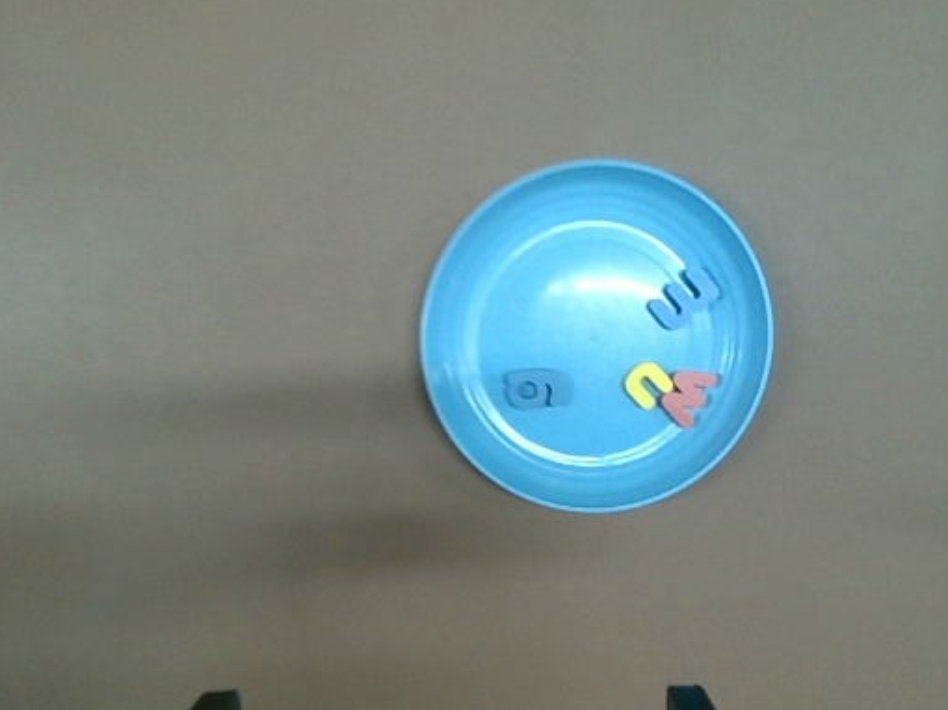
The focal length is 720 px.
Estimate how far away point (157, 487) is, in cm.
45.9
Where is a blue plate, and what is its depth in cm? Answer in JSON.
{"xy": [597, 313], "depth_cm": 42.2}
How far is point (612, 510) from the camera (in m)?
0.421
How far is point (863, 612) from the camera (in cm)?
44.8
